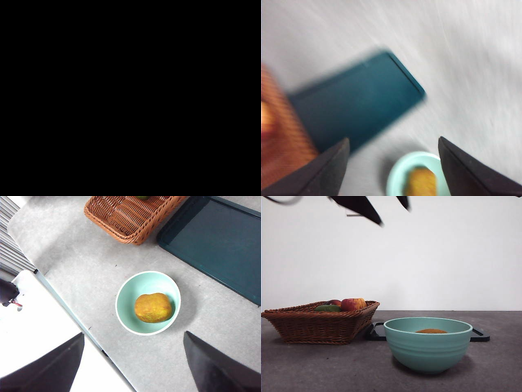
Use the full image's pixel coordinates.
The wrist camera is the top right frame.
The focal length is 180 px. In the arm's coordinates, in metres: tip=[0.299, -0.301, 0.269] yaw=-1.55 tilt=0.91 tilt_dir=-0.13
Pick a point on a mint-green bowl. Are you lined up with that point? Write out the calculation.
Mint-green bowl: at (396, 181)
Going straight down, the gripper lands at: (370, 185)
Offset right in the picture ~ 0.047 m
Offset up in the picture ~ 0.006 m
Picture right, in the arm's axes = (cos(yaw), sin(yaw)) = (cos(-1.55), sin(-1.55)) = (0.021, -1.000)
Picture up, in the arm's axes = (-sin(yaw), cos(yaw)) = (1.000, 0.021)
Move = offset right * picture right + offset up * picture up = 0.047 * (0.021, -1.000) + 0.006 * (1.000, 0.021) = (0.007, -0.047) m
Goal = tip + move = (0.299, -0.301) + (0.007, -0.047) = (0.306, -0.348) m
Length of the move = sqrt(0.007**2 + (-0.047)**2) = 0.048 m
Lined up (within 0.02 m)? 0.048 >= 0.02, so no
